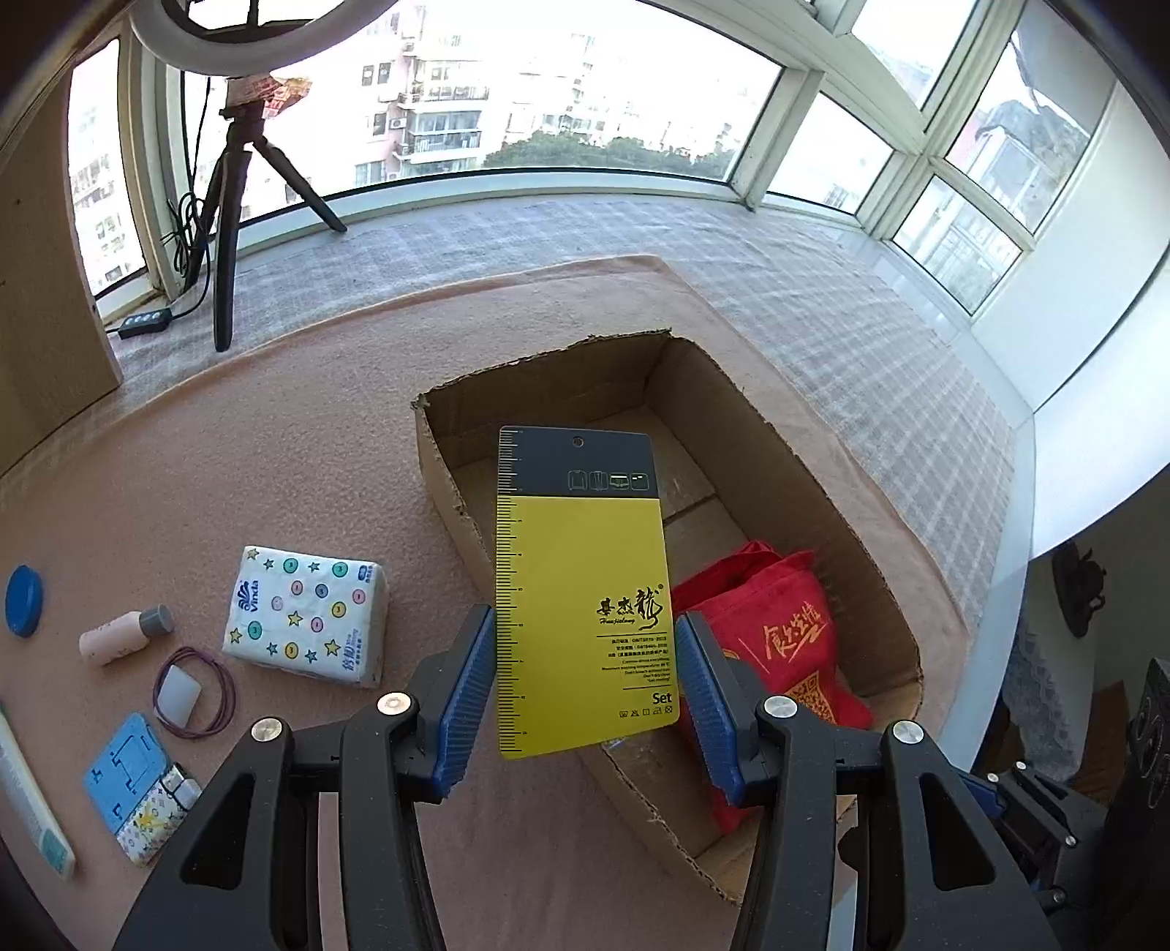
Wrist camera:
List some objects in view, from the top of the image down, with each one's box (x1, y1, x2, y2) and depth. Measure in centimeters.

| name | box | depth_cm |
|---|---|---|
| cardboard box | [414, 331, 922, 901] | 27.5 |
| red fabric bag | [671, 541, 872, 834] | 19.3 |
| white tissue pack | [222, 546, 387, 688] | 16.5 |

